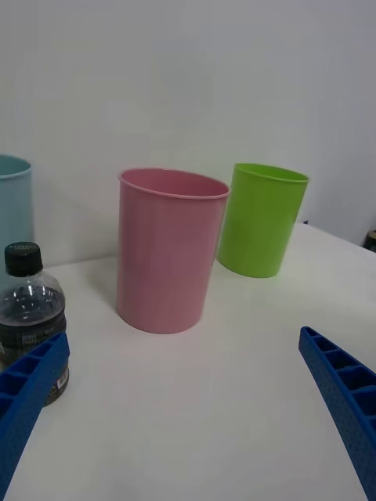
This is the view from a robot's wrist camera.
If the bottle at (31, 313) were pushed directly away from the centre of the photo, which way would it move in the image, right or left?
Left
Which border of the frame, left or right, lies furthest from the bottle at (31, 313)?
Right
